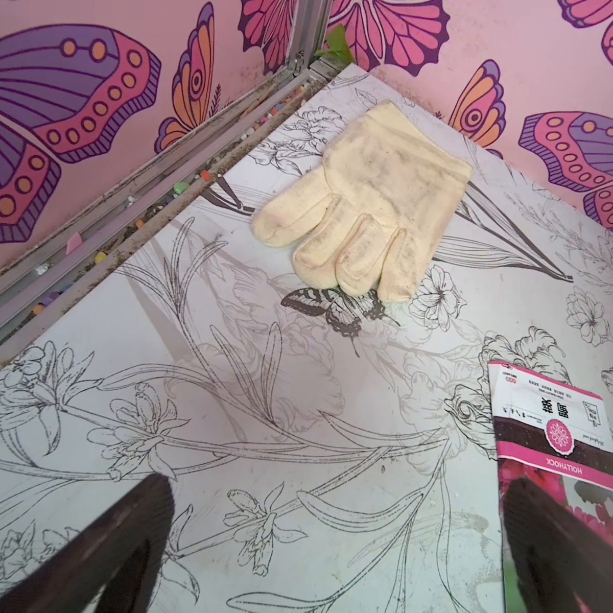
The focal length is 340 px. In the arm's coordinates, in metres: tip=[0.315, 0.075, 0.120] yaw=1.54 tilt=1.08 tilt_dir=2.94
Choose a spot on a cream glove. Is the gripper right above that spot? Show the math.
Cream glove: at (382, 192)
Spot straight below the gripper: (277, 519)
Offset right in the image ≈ 0.069 m
Offset up in the image ≈ 0.242 m
Image right, in the arm's axes = (cos(yaw), sin(yaw)) = (cos(1.54), sin(1.54)) = (0.031, 1.000)
Image up, in the arm's axes = (-sin(yaw), cos(yaw)) = (-1.000, 0.031)
Move = offset right * image right + offset up * image up = 0.069 * (0.031, 1.000) + 0.242 * (-1.000, 0.031) = (-0.240, 0.077) m
Goal = tip + move = (0.315, 0.075) + (-0.240, 0.077) = (0.075, 0.152) m
Distance to move = sqrt((-0.240)^2 + 0.077^2) = 0.252 m
Lined up (within 0.02 m)? 0.252 >= 0.02, so no
